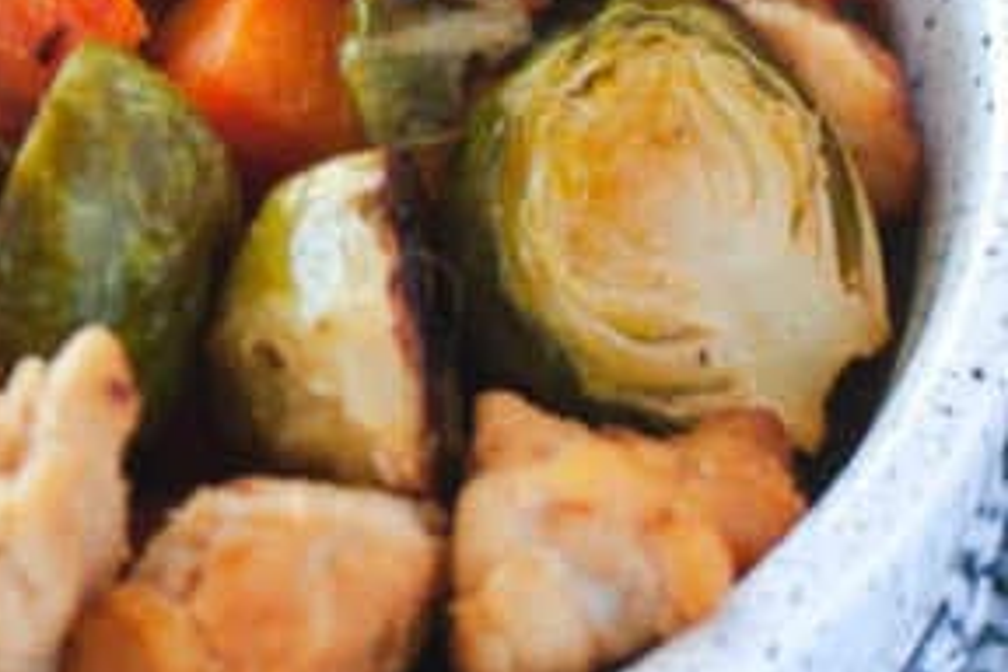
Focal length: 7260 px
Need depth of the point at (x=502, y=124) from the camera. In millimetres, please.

469mm

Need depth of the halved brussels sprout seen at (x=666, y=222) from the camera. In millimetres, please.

464mm

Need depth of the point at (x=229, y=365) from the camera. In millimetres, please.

464mm

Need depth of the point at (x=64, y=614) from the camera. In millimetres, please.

442mm

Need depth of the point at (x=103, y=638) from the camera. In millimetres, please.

446mm

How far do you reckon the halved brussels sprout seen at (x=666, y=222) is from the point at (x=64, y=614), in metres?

0.050m

